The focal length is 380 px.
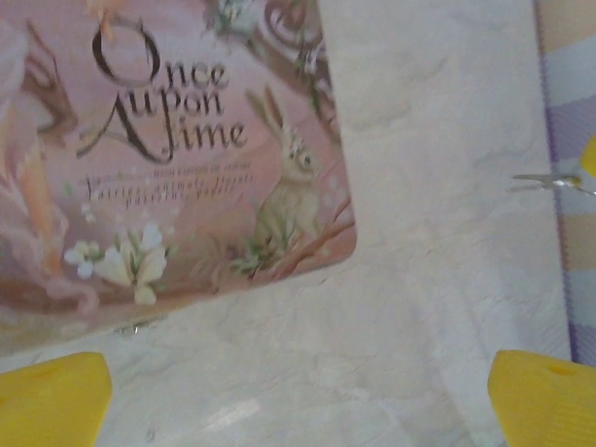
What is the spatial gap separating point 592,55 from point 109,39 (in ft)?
2.265

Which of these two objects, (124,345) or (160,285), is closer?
(160,285)

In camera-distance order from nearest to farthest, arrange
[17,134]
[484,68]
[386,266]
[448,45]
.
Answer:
[17,134], [386,266], [448,45], [484,68]

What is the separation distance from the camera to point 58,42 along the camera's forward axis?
0.143 metres

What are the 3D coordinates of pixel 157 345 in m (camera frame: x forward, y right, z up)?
(0.235, -0.087, -0.076)

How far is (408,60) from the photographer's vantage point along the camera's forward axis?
39.6 cm

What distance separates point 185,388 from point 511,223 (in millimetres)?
441

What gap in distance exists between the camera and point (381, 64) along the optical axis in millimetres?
371

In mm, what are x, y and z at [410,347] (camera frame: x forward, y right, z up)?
(364, 108, -119)

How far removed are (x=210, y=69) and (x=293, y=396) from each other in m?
0.234

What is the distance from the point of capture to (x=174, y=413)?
0.237m

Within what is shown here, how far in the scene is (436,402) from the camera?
37.9 centimetres

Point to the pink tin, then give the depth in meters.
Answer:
(186, 150), 0.168 meters

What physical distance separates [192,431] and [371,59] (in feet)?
1.127

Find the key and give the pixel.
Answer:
(546, 181)

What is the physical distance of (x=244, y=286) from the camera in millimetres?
178

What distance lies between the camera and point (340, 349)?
316 millimetres

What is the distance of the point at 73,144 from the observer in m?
0.143

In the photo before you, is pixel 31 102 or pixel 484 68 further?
pixel 484 68
